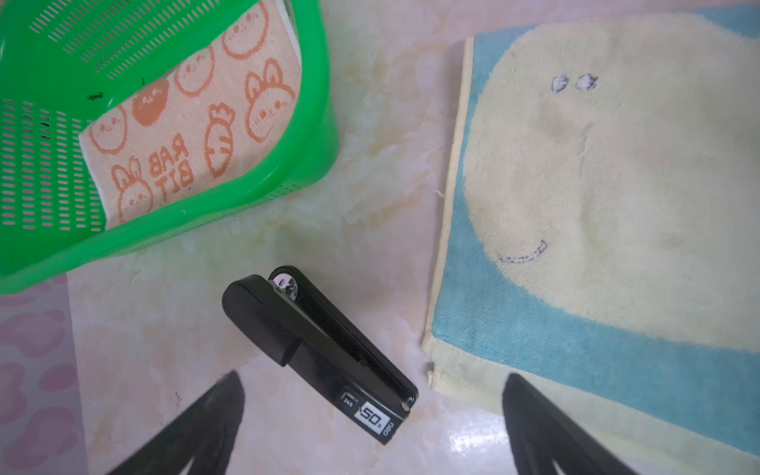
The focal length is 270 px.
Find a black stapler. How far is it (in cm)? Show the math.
Position in the image: (320, 353)
Opposite edges: (245, 277), (398, 427)
Span in the image = sqrt((398 - 245)^2 + (427 - 277)^2) = 214 px
True span: about 13.8 cm
Depth = focal length * true span / span in the image = 270 * 13.8 / 214 = 17.4 cm
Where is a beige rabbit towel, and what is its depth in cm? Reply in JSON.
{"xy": [185, 123], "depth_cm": 24.3}
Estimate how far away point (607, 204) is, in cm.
16.6
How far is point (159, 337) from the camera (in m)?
0.29
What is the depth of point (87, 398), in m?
0.32
